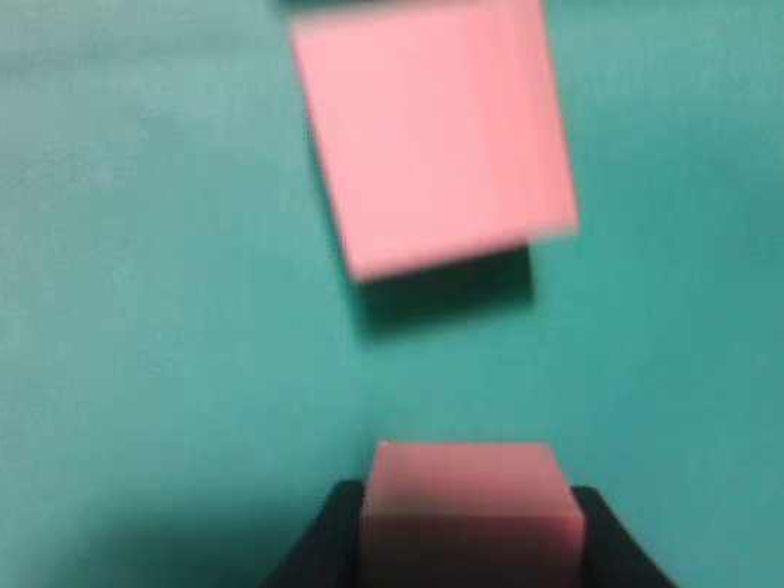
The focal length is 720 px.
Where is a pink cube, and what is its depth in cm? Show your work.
Pixel: (432, 99)
Edge pixels: (318, 152), (557, 99)
Size in pixels = sqrt((557 - 318)**2 + (152 - 99)**2) = 245 px
Actual size ~ 3.1 cm
Depth = focal length * actual size / size in pixels = 720 * 3.1 / 245 = 9.1 cm
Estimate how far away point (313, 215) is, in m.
0.11
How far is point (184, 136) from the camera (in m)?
0.11
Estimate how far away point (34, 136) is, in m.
0.10
